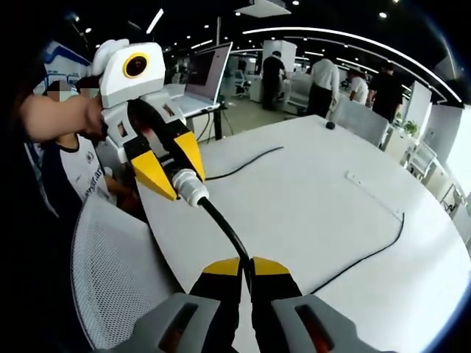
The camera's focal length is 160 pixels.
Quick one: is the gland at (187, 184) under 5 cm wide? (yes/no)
Yes
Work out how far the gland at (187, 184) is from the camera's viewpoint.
It's roughly 11.0 cm from the lens.
